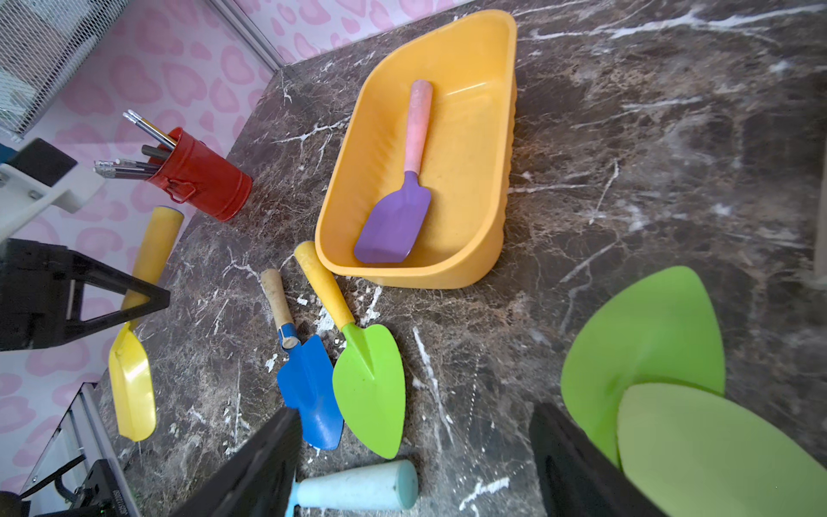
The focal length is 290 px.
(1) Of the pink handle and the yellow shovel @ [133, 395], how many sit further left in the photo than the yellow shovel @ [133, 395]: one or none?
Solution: None
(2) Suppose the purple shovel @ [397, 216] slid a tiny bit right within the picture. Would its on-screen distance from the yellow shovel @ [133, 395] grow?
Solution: Yes
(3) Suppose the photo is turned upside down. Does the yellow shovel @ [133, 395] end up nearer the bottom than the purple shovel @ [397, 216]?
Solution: No
